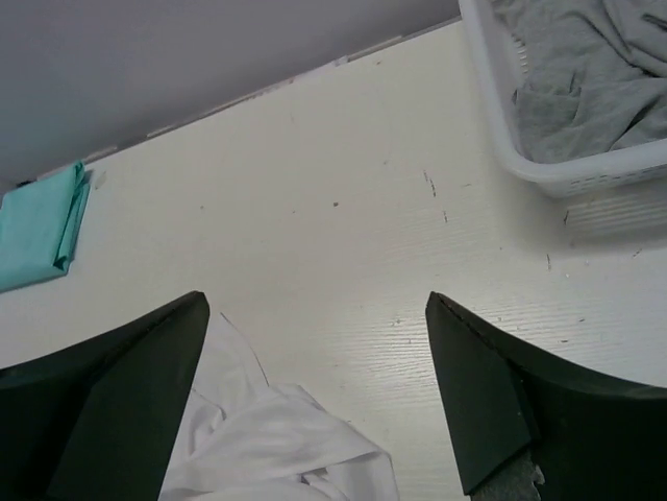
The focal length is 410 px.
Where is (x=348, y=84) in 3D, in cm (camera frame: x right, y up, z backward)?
(1.9, 22.6, -53.3)

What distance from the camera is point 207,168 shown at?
1.935 ft

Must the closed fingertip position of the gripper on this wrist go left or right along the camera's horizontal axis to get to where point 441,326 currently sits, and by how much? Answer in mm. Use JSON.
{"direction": "right", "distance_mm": 41}

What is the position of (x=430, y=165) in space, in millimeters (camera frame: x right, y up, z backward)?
(104, 98, -437)

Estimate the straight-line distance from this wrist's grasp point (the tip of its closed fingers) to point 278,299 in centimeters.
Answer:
31.2

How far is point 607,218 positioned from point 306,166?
0.324m

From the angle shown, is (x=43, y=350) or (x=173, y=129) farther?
(x=173, y=129)

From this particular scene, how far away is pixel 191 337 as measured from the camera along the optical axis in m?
0.133

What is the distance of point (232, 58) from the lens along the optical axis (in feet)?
1.915

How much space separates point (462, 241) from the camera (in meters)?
0.392

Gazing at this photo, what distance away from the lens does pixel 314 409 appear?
1.271ft

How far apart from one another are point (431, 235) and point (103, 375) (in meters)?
0.359

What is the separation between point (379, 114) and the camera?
0.493 metres

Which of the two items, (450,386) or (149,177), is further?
(149,177)

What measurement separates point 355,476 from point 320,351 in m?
0.117

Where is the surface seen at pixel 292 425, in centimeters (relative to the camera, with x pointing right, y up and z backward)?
(-4.0, -16.2, -39.1)

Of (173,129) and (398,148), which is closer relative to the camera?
(398,148)

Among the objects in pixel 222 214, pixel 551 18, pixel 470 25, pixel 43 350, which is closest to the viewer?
pixel 470 25

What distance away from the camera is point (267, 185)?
528 millimetres

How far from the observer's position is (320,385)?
0.398 m

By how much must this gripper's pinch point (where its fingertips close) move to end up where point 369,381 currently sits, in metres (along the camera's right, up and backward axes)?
(0.039, -0.099, -0.230)

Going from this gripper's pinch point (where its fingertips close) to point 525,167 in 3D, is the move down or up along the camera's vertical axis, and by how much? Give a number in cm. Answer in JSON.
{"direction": "up", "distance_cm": 7.9}

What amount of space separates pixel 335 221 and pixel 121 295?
330 mm

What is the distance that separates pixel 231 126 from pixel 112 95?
0.214 m

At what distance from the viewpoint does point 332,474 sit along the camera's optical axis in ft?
1.186

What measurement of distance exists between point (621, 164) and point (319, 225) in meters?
0.292

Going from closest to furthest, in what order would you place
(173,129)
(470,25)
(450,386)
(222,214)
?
(450,386) < (470,25) < (222,214) < (173,129)
